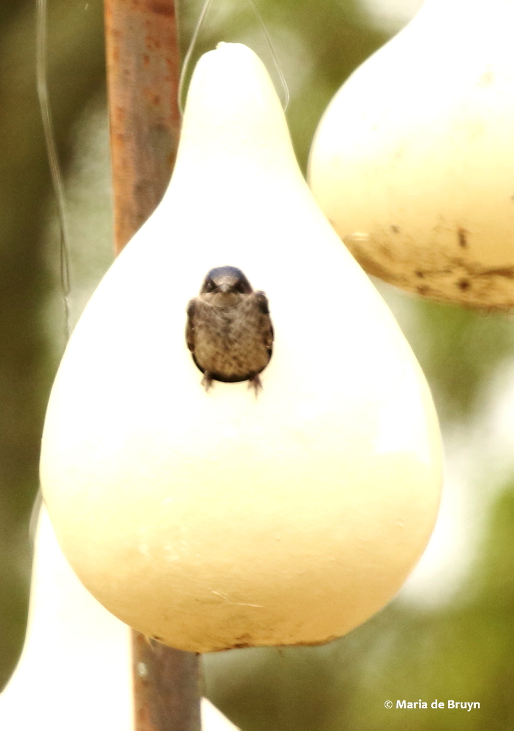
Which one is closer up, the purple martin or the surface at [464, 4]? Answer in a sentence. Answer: I'd say the purple martin.
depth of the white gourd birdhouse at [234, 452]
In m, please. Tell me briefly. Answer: About 0.852 m from the camera.
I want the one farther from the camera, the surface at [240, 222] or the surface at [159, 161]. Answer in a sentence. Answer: The surface at [159, 161] is the farther one.
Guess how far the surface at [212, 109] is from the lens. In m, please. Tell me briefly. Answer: About 0.929 m.
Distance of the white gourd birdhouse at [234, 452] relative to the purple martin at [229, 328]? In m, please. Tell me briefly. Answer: Roughly 0.073 m.
